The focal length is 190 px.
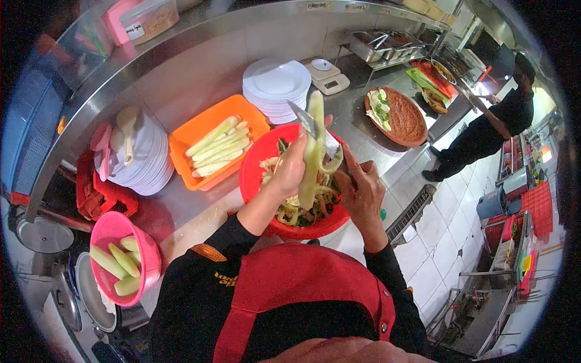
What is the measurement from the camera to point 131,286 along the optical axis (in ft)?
1.086

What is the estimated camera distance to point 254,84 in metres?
0.541

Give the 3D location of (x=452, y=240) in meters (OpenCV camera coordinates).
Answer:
(1.803, 0.629, 1.351)

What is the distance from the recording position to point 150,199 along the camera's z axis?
541 mm

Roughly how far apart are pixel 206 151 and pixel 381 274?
0.589 metres

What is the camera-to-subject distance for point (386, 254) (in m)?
0.324

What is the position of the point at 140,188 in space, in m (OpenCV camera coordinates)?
(-0.453, 0.017, 0.449)

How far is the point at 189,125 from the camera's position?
0.551m

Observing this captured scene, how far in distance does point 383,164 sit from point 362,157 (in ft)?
0.298

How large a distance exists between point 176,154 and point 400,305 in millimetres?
713

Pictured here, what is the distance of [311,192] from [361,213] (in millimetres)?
93

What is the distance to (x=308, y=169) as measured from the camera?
29.4 cm

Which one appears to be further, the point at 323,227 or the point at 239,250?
the point at 323,227

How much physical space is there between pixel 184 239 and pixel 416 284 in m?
1.787

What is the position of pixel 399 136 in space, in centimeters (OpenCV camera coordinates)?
(45.4, -18.7, 64.0)

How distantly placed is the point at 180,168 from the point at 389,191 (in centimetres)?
162.1

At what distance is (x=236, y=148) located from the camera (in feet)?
1.856

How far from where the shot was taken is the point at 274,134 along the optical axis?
19.55 inches

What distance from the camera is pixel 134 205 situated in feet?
1.654
